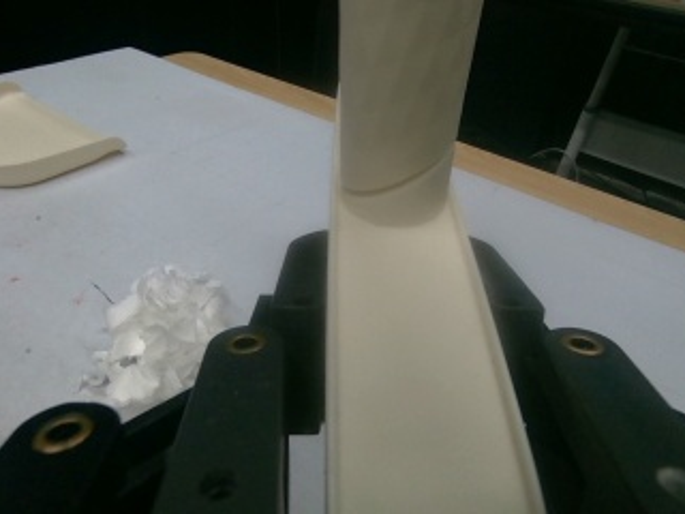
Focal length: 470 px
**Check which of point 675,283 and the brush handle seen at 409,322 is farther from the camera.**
point 675,283

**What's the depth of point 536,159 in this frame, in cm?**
approximately 167.3 cm

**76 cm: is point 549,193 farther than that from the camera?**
no

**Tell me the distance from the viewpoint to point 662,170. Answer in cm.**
approximately 144.8 cm

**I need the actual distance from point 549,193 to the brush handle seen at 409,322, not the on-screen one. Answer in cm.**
approximately 40.0 cm

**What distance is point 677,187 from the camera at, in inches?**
approximately 57.1 in

